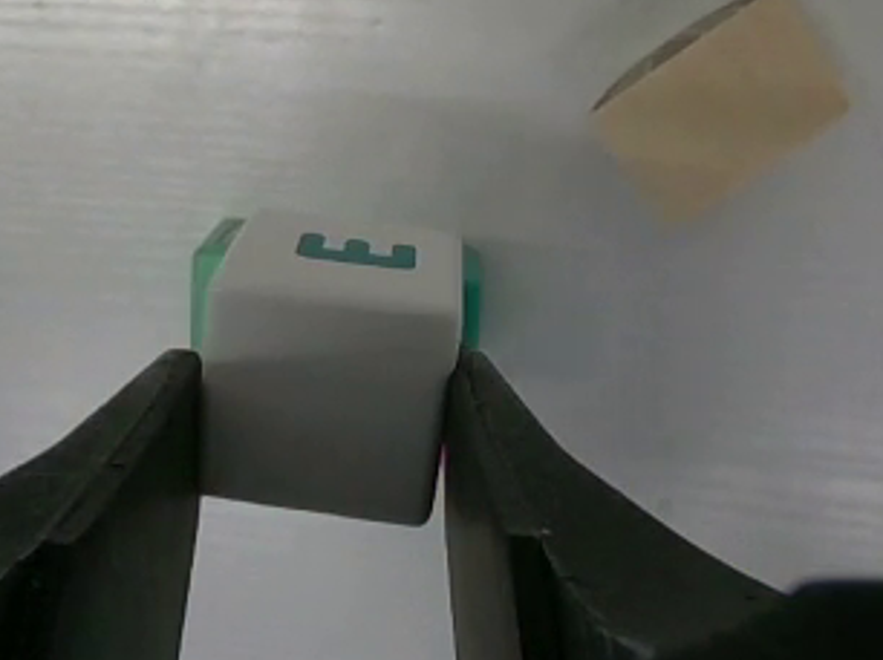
As seen in the frame, should the pale tan rounded block located at x=740, y=87 be carried up or down to reach the white cube located at x=330, y=315?
down
Benchmarked against the pale tan rounded block located at x=740, y=87, is the white cube located at x=330, y=315 farther or closer from the viewer's standpoint?
closer
Measured against the white cube located at x=330, y=315, does the pale tan rounded block located at x=740, y=87 sit left or right in the frame?
right
Assess: is the white cube located at x=330, y=315 too wide for a finger spread of 1.6 cm?
Yes
Would the pale tan rounded block located at x=740, y=87 turn out too wide for fingers spreading to 8 cm?
No
